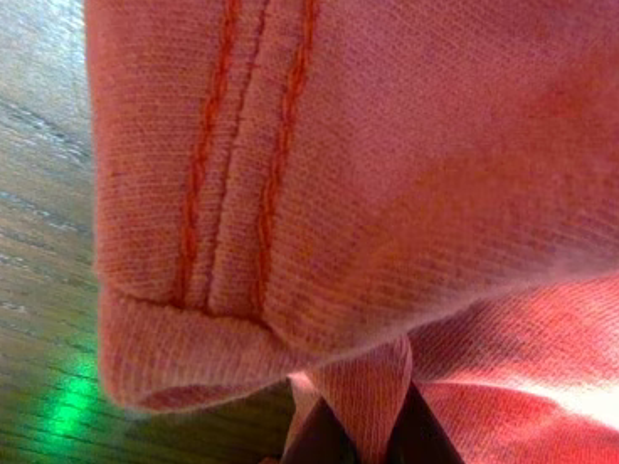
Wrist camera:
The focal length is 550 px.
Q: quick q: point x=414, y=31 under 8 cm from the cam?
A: yes
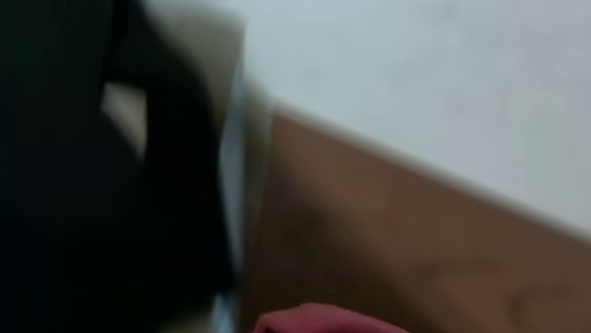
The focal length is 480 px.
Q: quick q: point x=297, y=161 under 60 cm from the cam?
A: yes
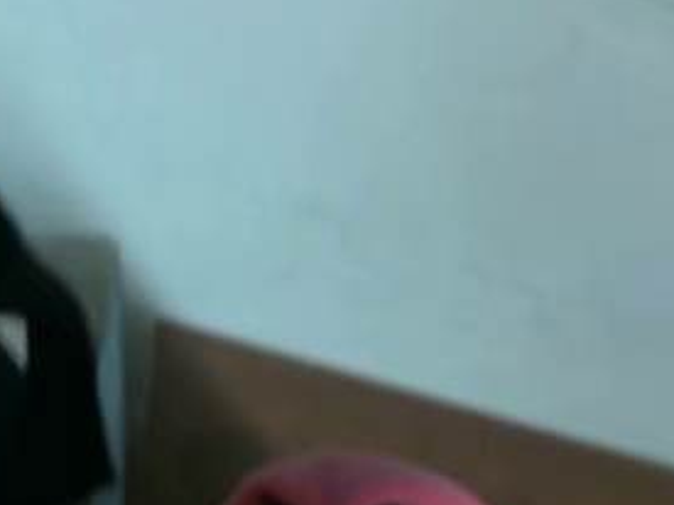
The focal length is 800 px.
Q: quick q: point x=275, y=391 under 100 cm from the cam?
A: yes
